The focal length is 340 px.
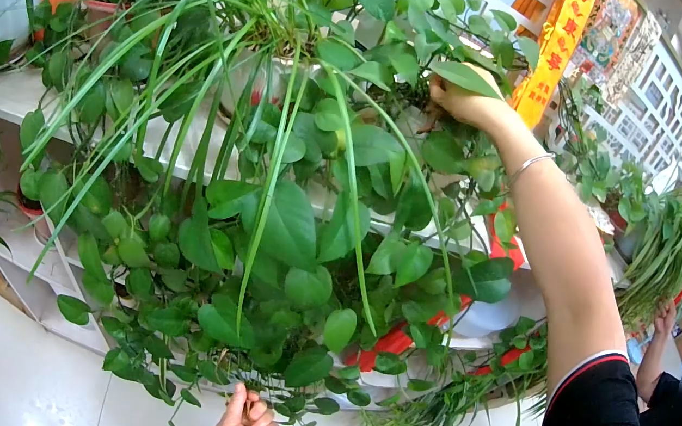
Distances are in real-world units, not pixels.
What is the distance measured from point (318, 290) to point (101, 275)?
1.025 ft

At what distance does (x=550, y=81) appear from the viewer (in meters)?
0.573

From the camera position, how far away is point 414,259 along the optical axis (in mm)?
385

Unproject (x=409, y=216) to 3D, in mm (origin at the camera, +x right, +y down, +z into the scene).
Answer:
(78, 4, 376)

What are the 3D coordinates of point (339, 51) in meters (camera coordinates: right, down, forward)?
(-0.001, -0.224, 0.425)

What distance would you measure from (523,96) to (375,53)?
1.208 ft

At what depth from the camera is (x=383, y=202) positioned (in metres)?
0.444

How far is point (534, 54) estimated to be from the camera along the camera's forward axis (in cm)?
51.0

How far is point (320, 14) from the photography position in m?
0.463

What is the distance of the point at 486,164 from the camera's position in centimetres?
38.0

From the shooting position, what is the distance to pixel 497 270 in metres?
0.402

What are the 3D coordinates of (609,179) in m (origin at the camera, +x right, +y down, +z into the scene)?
(0.627, -0.060, 0.590)

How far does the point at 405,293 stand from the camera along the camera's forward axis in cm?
46.7

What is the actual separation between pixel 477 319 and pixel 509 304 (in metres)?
0.092

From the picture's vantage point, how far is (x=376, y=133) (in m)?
0.390

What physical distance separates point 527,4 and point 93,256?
935mm
